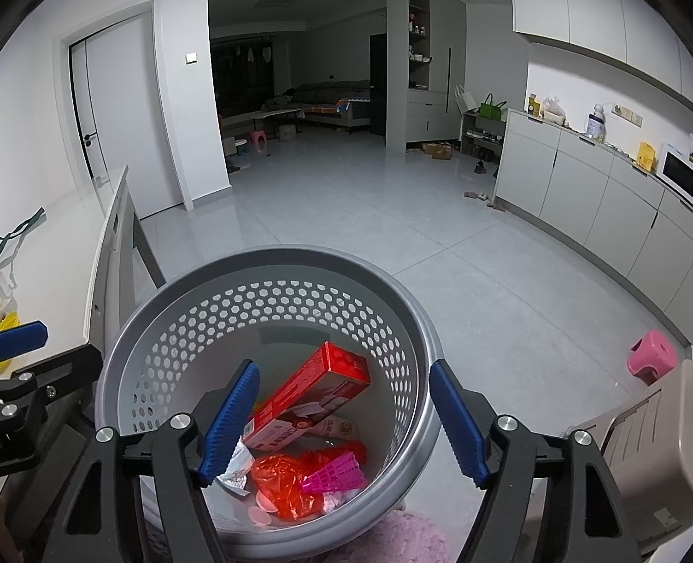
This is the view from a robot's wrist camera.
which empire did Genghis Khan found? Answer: The Mongol Empire
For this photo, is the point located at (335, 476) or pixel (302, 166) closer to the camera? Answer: point located at (335, 476)
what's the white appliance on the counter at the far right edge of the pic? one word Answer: Microwave
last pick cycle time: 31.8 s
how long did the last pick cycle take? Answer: 31.8 s
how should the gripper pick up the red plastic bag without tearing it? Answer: Pinch gently, lift slowly
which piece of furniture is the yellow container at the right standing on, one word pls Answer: Counter
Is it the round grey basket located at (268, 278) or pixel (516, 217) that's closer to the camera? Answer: round grey basket located at (268, 278)
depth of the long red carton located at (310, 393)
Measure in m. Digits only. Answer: 0.26
